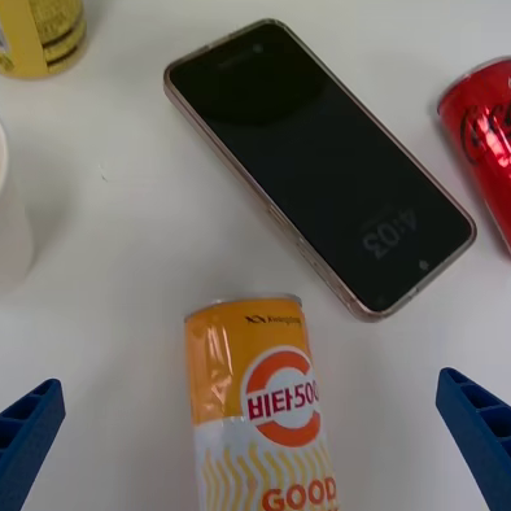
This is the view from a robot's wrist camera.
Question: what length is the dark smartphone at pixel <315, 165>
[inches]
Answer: About 6.4 inches.

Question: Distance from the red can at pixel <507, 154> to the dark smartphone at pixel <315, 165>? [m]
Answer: I'd say 0.105 metres.

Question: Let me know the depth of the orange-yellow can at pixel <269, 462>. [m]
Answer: Close to 0.176 metres.

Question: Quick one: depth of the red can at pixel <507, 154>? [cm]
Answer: Estimated at 26.3 centimetres.

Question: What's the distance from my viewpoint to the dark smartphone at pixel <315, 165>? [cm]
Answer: Roughly 24.4 centimetres.

